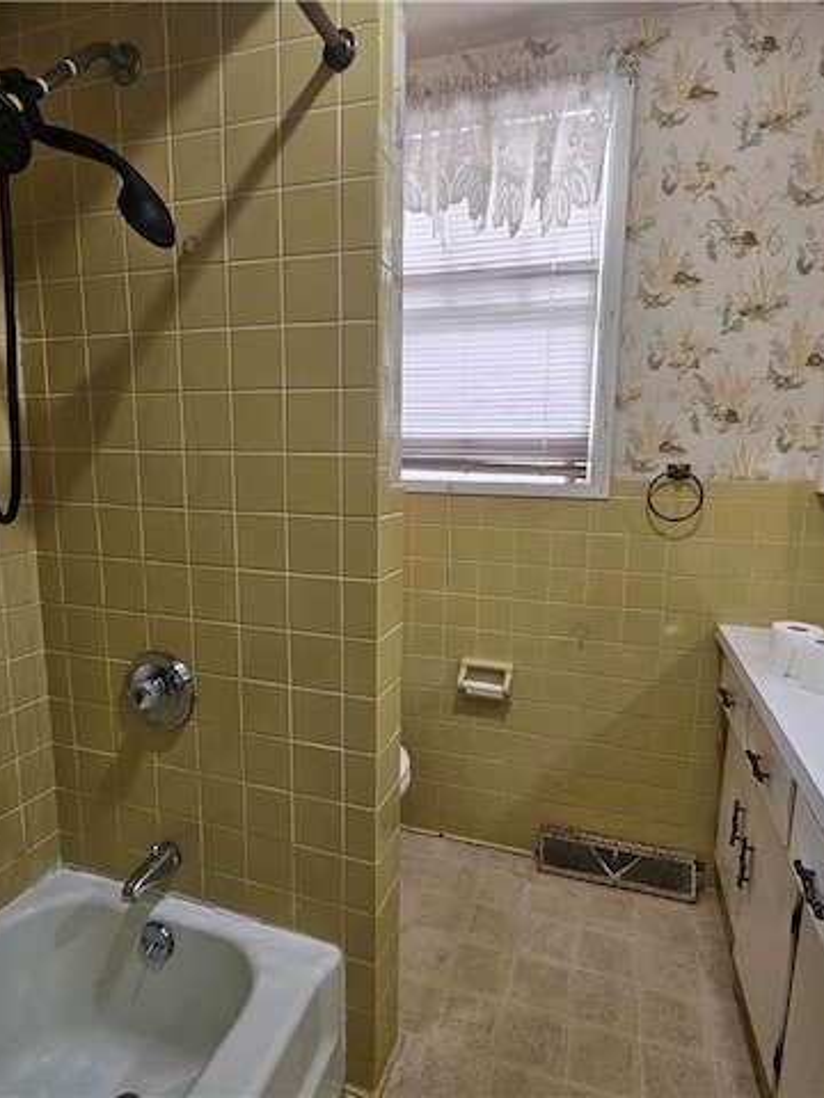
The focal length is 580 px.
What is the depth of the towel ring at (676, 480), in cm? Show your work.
Opposite edges: (675, 462), (675, 524)
Physical size ~ 18.6 cm
Size in pixels = 524 - 462 = 62 px
Distance = focal length * physical size / size in pixels = 580 * 18.6 / 62 = 174.0 cm
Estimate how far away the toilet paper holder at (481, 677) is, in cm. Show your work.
Opposite edges: (457, 675), (511, 683)
Physical size ~ 18.2 cm
Size in pixels = sqrt((511 - 457)**2 + (683 - 675)**2) = 55 px
Distance = focal length * physical size / size in pixels = 580 * 18.2 / 55 = 191.9 cm
